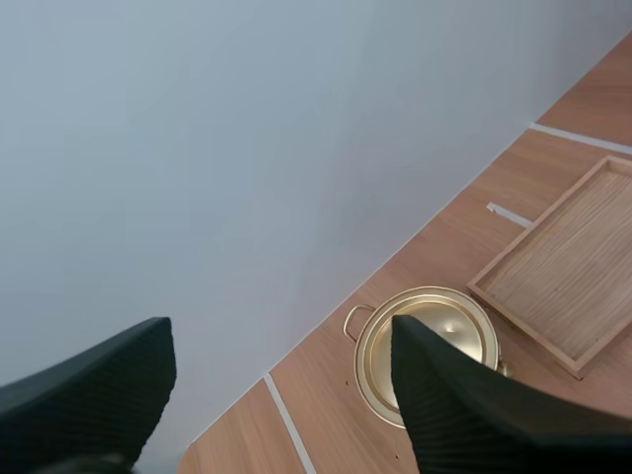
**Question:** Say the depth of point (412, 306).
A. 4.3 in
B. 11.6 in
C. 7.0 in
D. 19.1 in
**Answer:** D

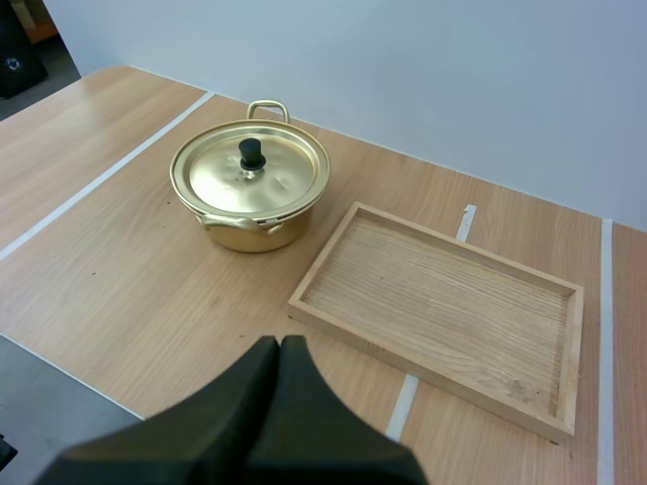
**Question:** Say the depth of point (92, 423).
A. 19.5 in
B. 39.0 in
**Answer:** B

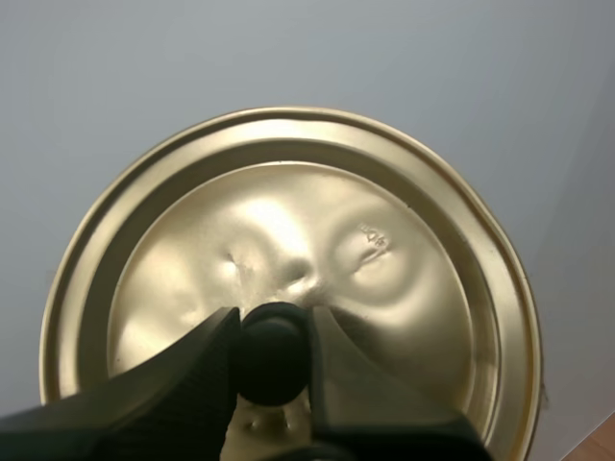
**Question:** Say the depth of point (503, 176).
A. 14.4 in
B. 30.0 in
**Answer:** A

